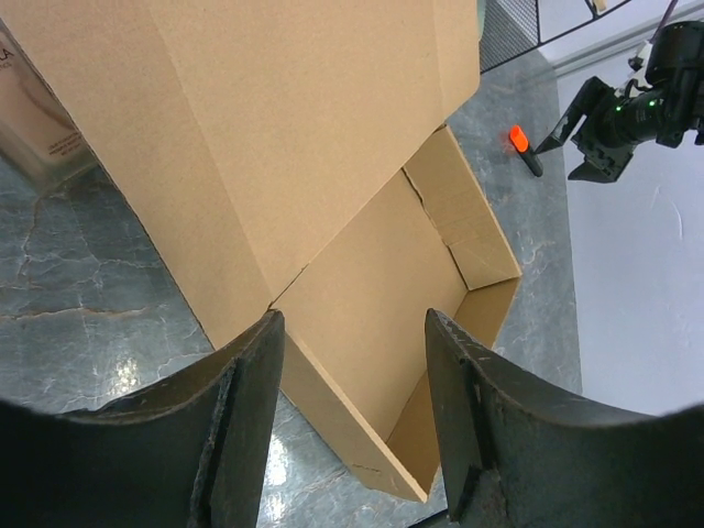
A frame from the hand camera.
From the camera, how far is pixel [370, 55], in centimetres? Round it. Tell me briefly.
28cm, roughly.
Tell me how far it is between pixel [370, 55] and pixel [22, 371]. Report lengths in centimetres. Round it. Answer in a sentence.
The distance is about 26cm.
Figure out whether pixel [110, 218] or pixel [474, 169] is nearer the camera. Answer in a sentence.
Pixel [110, 218] is closer to the camera.
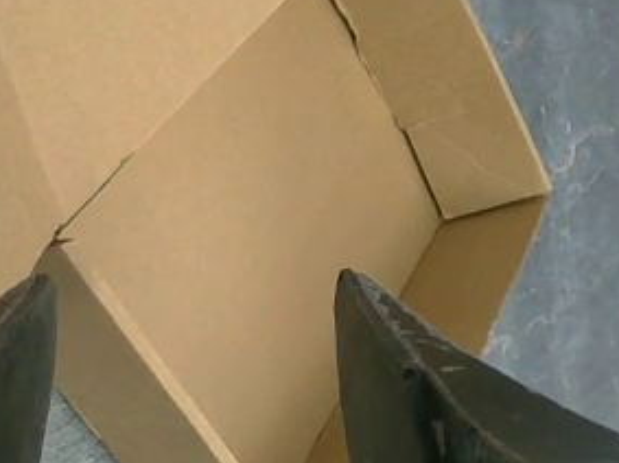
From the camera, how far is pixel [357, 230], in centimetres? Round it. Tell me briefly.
44cm, roughly.
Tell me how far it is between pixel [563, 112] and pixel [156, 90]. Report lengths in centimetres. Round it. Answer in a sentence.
The distance is about 49cm.
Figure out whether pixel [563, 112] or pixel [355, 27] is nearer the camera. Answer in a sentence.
Pixel [355, 27] is closer to the camera.
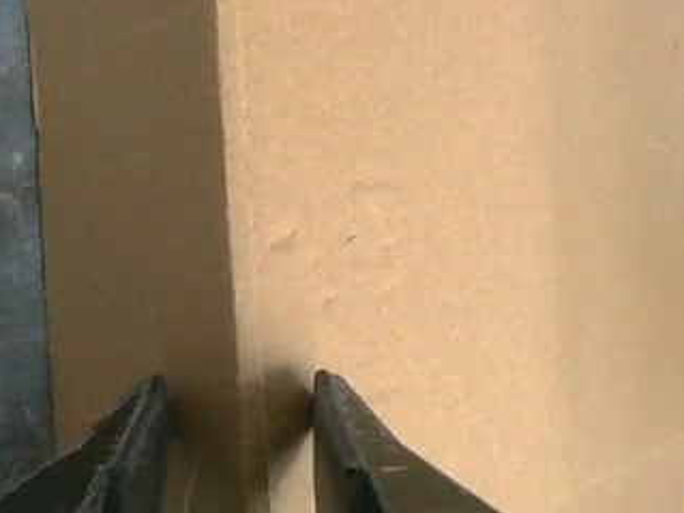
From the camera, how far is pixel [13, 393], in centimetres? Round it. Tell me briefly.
17cm, roughly.
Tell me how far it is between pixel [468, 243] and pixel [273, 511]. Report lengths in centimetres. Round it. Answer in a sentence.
The distance is about 8cm.
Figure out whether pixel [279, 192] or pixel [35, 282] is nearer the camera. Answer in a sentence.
Pixel [279, 192] is closer to the camera.
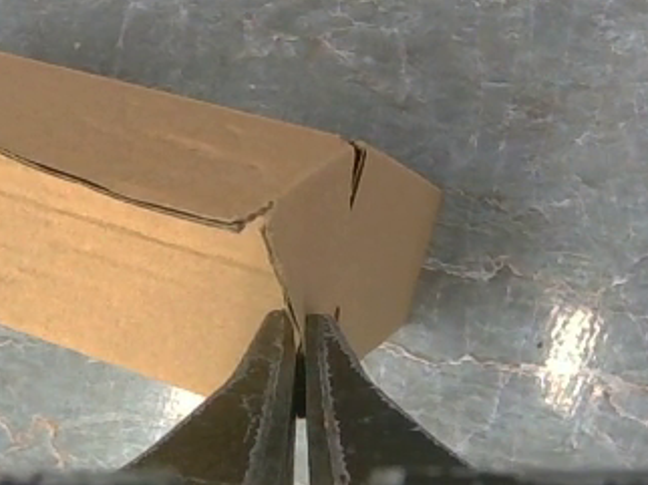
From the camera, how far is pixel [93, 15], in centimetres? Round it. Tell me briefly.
37cm, roughly.
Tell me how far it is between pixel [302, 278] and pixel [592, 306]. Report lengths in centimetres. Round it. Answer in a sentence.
The distance is about 19cm.
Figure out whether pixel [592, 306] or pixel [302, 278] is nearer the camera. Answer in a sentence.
Pixel [302, 278] is closer to the camera.
